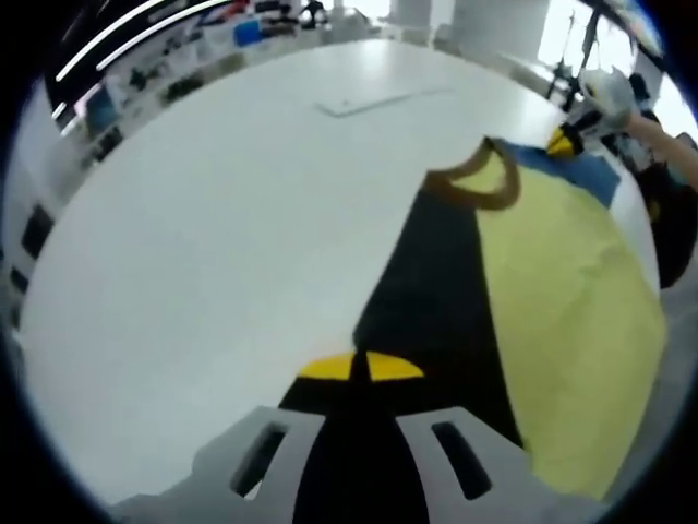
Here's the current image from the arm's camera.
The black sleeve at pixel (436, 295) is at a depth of 13.4 cm.
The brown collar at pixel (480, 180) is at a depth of 19.0 cm.
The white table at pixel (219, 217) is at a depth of 17.7 cm.
